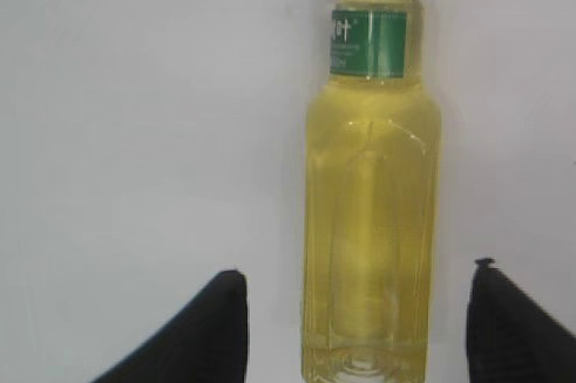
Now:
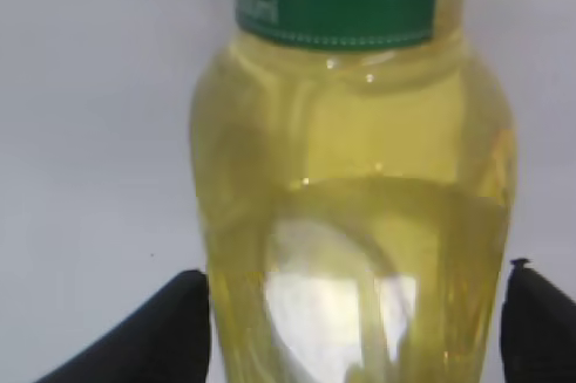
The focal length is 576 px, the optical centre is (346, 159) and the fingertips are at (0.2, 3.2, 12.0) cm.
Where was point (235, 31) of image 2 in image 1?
[328, 74]
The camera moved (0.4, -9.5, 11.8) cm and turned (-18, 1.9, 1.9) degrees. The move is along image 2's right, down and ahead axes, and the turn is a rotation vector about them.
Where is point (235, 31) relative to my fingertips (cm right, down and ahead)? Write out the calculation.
Same point in image 1: (328, 74)
Lens distortion: small
With the camera's turn undone = (328, 74) rotated by (18, -1.9, -1.9) degrees = (299, -126)
Shift in y = -126 − 31 = -157 px
Pixels from centre = -126 − 159 = -285 px
Depth = (focal length × move down − pixels from centre × move ahead) / shift = (576 × (-9.5) − (-285) × 11.8) / (-157) = (-5472 − (-3363)) / (-157) = -2109 / (-157) = 13.4 cm
Right of the camera = (x − centre x) × depth / focal length = (235 − 346) × 13.4 / 576 = -2.6 cm
Down from the camera = (y − centre y) × depth / focal length = (31 − 159) × 13.4 / 576 = -3.0 cm
From the fingertips = (right, down, depth) − fingertips = (-2.6, -3.0, 13.4) − (0.2, 3.2, 12.0) = (-2.8, -6.2, 1.4) cm
Between the fingers? no
